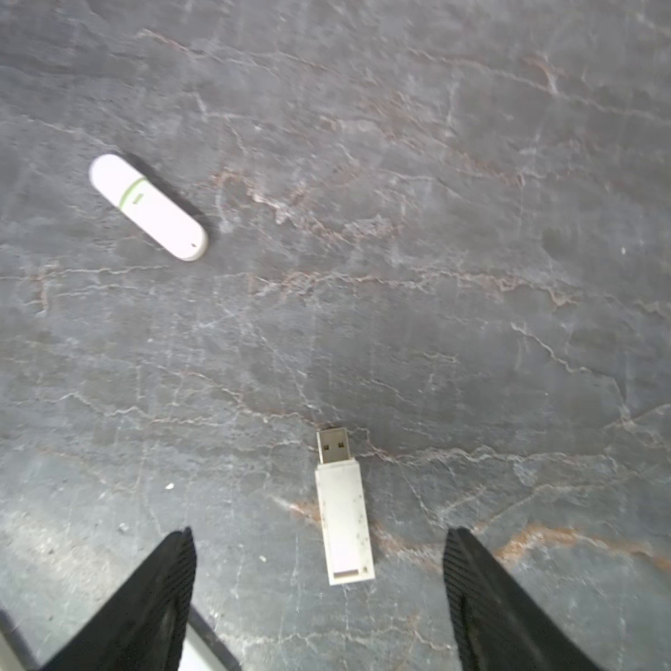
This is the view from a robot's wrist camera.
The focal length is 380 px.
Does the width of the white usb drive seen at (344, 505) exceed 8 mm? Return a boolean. True
